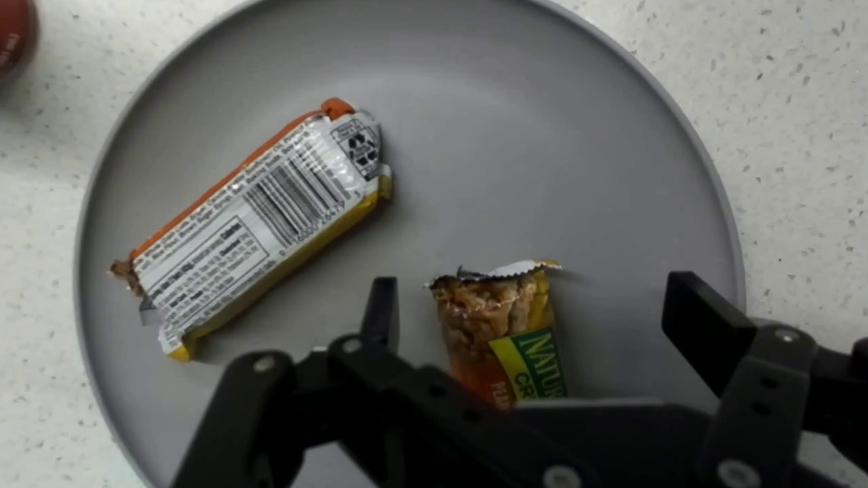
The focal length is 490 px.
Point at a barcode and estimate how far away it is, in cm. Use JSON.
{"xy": [300, 195], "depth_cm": 17.8}
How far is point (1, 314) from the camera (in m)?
0.23
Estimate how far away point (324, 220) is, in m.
0.18
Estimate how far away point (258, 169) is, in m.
0.18
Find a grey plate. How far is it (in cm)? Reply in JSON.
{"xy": [546, 156], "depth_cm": 19.5}
